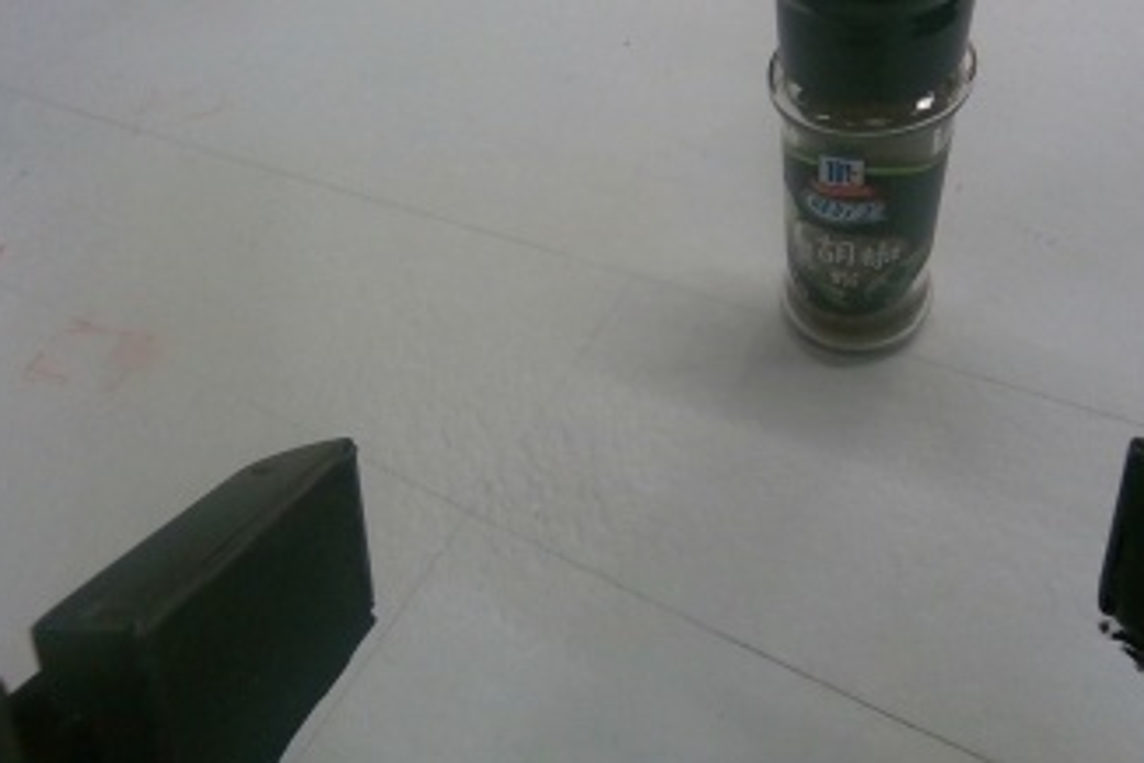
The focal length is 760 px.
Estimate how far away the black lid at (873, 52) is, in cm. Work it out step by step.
Actual size ≈ 3.5 cm
Endpoints: (781, 52), (963, 52)
Size in the image = 963 − 781 = 182 px
Depth = focal length × actual size ÷ size in the image = 760 × 3.5 ÷ 182 = 14.6 cm
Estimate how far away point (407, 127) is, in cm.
31.4
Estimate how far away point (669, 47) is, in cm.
31.6
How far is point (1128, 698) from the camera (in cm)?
15.9
